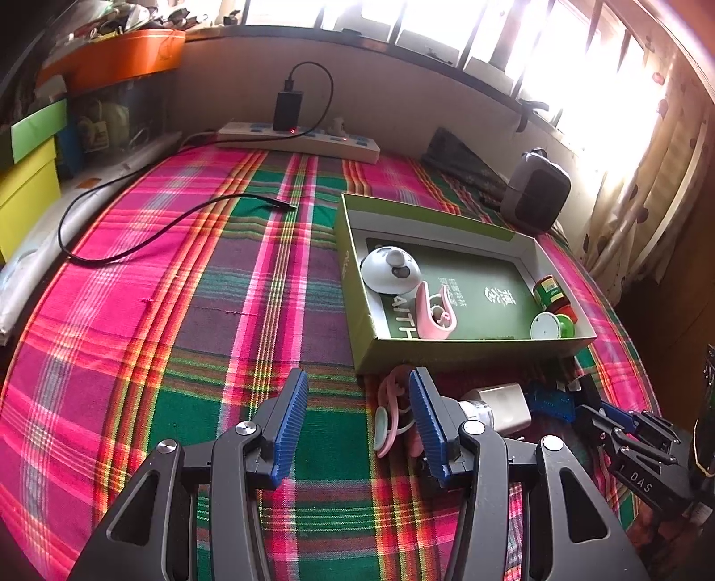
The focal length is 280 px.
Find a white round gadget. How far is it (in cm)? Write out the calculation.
Position in the image: (390, 271)
Endpoints: (372, 290), (408, 254)
Size in the image = √((408 − 372)² + (290 − 254)²) = 51 px
Physical size ≈ 3.8 cm
Distance = focal length × physical size ÷ size in the image = 280 × 3.8 ÷ 51 = 20.9 cm
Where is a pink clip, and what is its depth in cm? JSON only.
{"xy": [388, 415], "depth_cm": 12.7}
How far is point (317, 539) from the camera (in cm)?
9.0
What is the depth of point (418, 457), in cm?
12.9
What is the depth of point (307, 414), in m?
0.132
